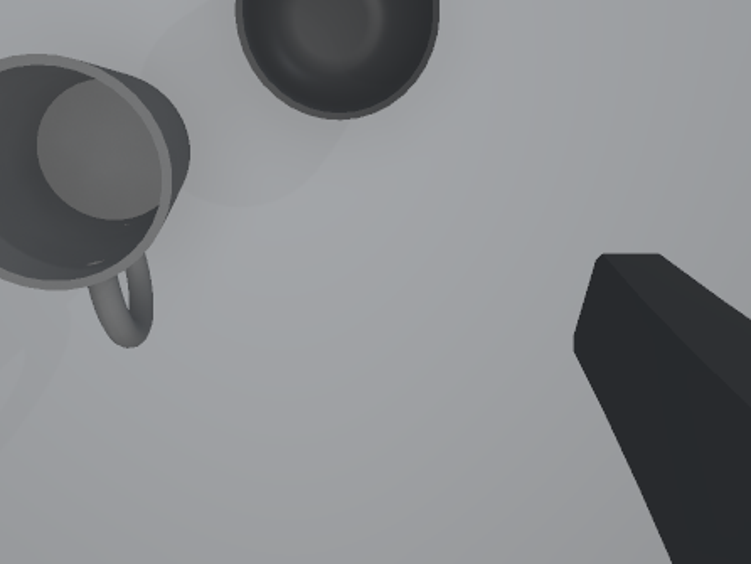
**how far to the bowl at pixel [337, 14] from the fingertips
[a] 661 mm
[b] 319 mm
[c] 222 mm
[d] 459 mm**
c

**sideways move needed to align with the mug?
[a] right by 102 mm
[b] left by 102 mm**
b

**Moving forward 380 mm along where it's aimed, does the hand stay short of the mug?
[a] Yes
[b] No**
b

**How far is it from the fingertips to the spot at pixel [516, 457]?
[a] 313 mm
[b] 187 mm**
a

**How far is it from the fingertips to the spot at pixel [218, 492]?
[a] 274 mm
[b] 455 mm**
a

